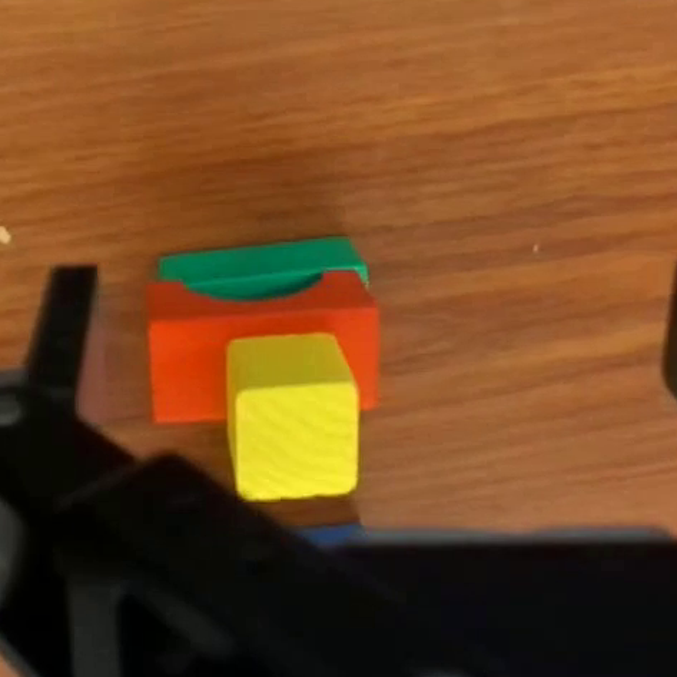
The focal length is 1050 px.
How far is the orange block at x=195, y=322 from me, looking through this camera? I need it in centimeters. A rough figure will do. 27cm
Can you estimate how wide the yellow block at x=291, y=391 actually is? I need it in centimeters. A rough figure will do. 3cm
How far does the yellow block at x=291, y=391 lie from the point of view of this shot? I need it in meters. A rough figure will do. 0.24m
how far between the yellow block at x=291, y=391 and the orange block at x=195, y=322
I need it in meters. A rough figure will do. 0.04m
